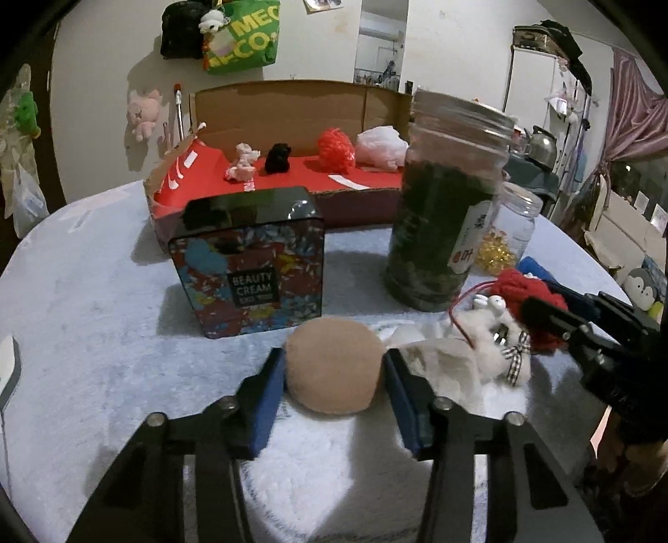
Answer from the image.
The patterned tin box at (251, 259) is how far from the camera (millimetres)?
105
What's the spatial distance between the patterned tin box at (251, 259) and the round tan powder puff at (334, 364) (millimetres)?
57
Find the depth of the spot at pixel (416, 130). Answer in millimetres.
106
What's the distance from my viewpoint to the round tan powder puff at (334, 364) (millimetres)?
106
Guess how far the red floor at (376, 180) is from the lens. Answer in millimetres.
325
